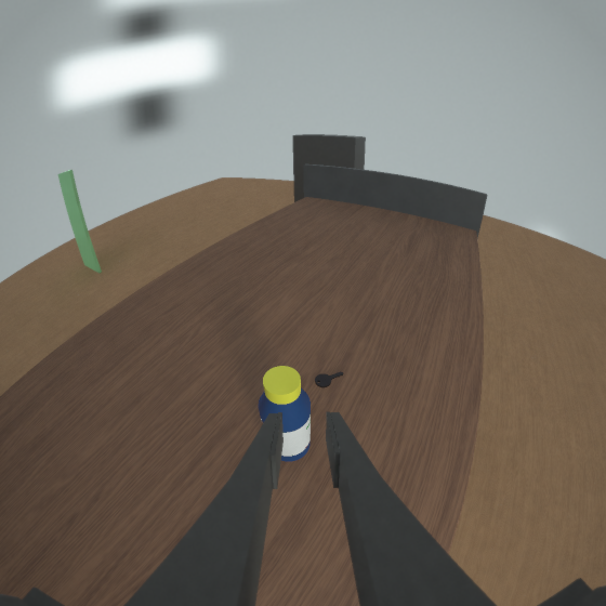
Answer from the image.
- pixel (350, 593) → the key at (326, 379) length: 25 centimeters.
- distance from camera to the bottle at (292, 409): 22 centimeters.
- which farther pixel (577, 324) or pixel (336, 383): Pixel (577, 324).
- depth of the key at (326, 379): 36 centimeters.
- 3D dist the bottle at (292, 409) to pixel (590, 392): 198 centimeters.
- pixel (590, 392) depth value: 104 centimeters.
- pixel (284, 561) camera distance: 18 centimeters.
